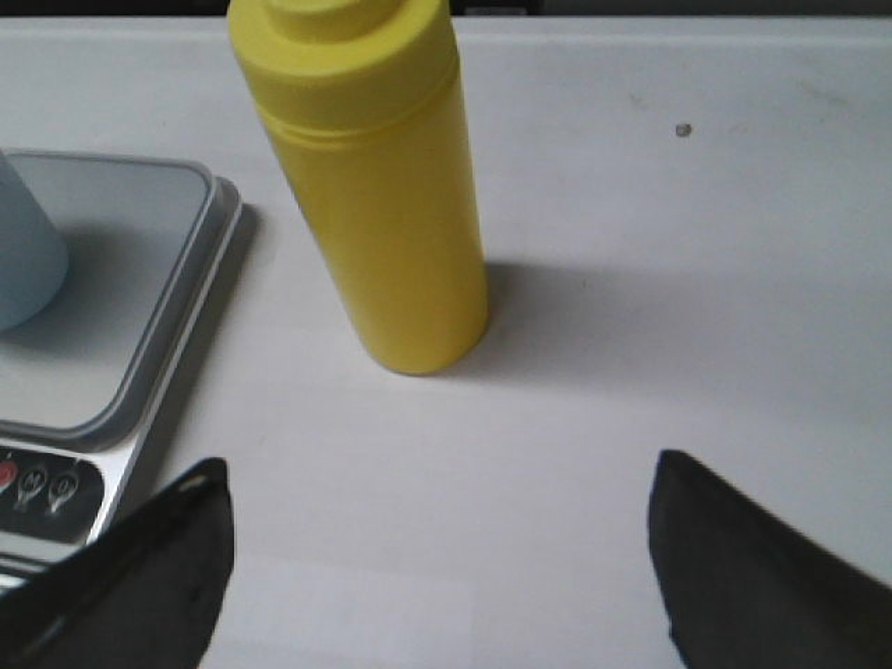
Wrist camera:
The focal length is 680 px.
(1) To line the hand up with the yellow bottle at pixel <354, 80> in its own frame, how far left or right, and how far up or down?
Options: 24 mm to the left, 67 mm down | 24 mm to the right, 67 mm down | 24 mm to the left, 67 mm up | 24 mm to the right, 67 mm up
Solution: 24 mm to the left, 67 mm up
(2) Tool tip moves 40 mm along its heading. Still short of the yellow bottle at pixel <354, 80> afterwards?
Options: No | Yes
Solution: Yes
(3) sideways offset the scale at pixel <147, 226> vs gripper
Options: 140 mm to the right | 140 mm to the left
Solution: 140 mm to the left
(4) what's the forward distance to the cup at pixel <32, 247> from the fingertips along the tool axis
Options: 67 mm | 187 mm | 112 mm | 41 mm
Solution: 187 mm
